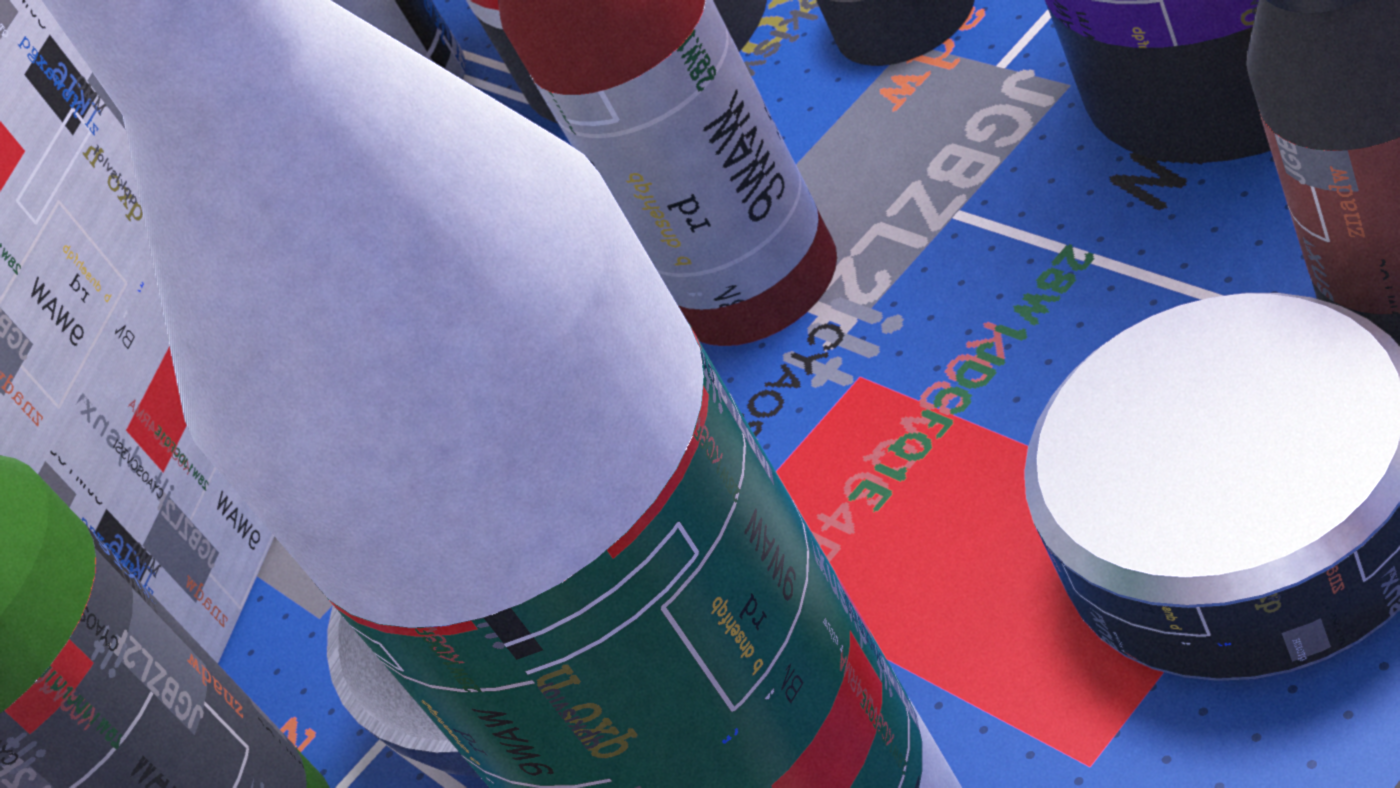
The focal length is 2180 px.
Q1. I'm trying to figure out if the can at 1227,485 or the spot at pixel 695,493 is closer to the camera. Which?
1. the can at 1227,485
2. the spot at pixel 695,493
A1. 2.

Q2. At what distance from the camera does the spot at pixel 54,92 appear?
1. 0.31 m
2. 0.99 m
3. 0.17 m
4. 0.55 m
A2. 4.

Q3. what is distance of the spot at pixel 545,120 to the camera
1. 1.04 m
2. 0.70 m
A3. 2.

Q4. What distance separates the spot at pixel 254,266 from the camera?
1. 0.66 m
2. 0.31 m
3. 0.45 m
A4. 2.

Q5. How far is the spot at pixel 520,483 from where the picture was taken?
1. 0.32 m
2. 0.47 m
A5. 1.

Q6. What's the distance from my viewpoint to the spot at pixel 61,274?
1. 0.55 m
2. 1.00 m
3. 0.16 m
4. 0.30 m
A6. 1.

Q7. What's the distance from my viewpoint to the spot at pixel 1174,601?
1. 0.44 m
2. 0.67 m
A7. 1.

Q8. Kindly provide the distance between the spot at pixel 61,274 and the can at 1227,485.
1. 0.20 m
2. 0.29 m
A8. 2.

